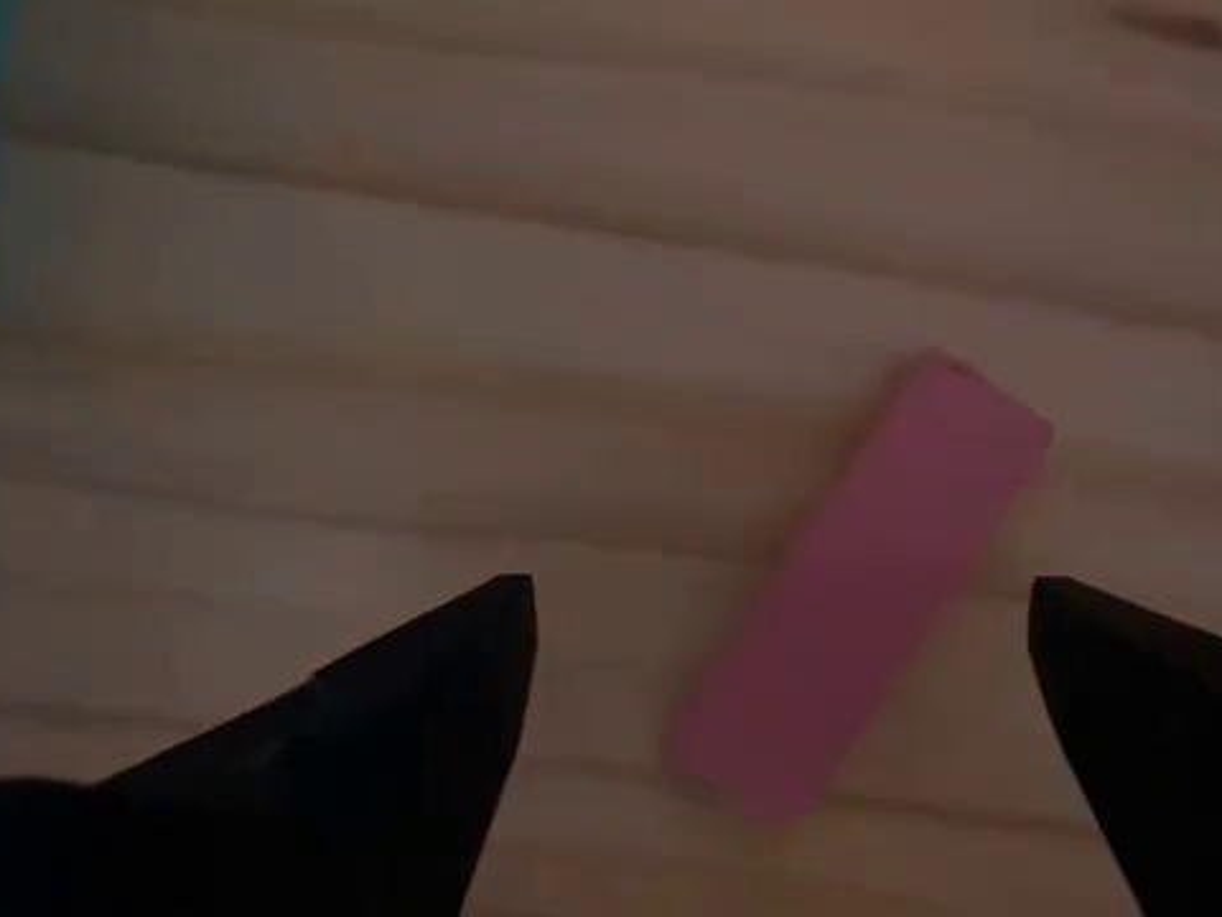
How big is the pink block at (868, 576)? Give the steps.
Actual size: about 8.3 cm
Endpoints: (718, 800), (995, 388)
Size in pixels = sqrt((995 - 718)^2 + (800 - 388)^2) = 496 px
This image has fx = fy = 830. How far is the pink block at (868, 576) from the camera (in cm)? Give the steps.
Distance from the camera = focal length * actual size / size in pixels = 830 * 8.3 / 496 = 13.9 cm
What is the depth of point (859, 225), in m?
0.141
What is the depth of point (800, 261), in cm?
14.1
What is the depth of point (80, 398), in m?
0.140
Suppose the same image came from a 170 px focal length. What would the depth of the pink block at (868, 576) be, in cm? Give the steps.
Distance from the camera = focal length * actual size / size in pixels = 170 * 8.3 / 496 = 2.8 cm
